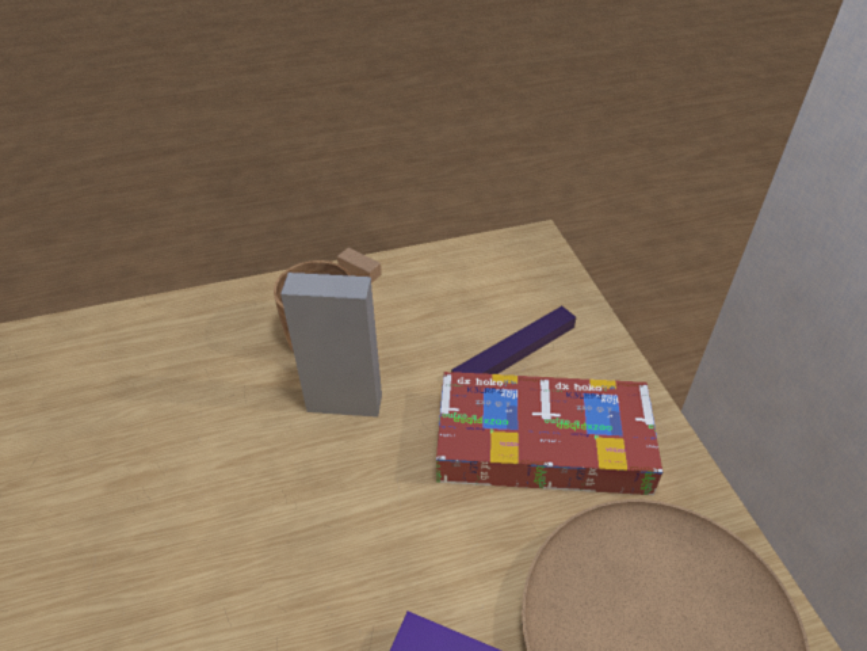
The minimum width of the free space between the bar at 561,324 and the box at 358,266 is 18.1 cm.
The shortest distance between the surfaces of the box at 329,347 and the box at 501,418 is 6.5 cm.
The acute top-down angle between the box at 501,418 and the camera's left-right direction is 4°.
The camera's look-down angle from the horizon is 45°.
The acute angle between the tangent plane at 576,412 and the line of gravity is 90°.
